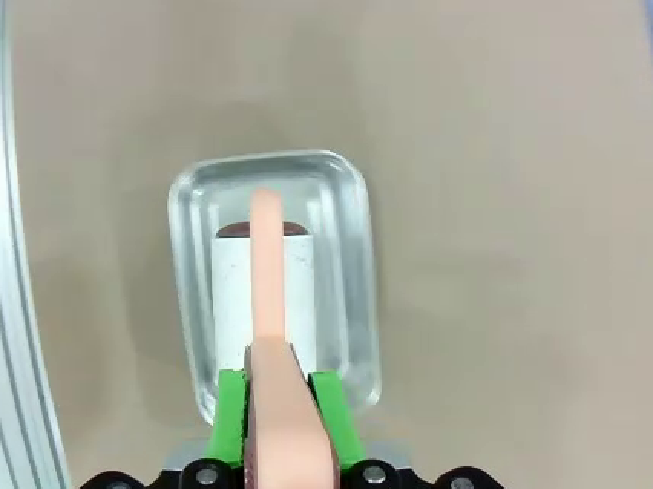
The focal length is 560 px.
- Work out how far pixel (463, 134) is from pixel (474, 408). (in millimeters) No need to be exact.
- 230 millimetres
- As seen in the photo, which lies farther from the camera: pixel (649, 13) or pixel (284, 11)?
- Pixel (649, 13)
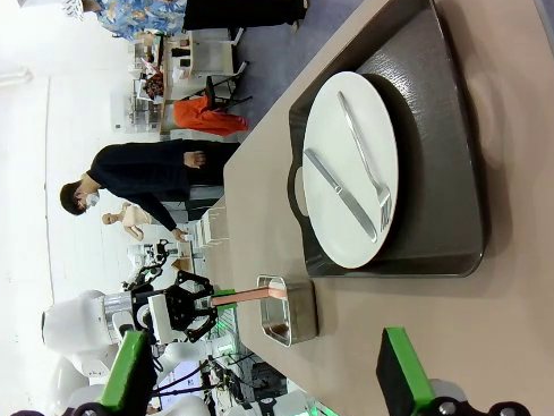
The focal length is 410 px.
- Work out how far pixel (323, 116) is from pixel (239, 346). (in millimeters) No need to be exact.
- 1822 millimetres
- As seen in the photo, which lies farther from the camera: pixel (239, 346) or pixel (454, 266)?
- Pixel (239, 346)
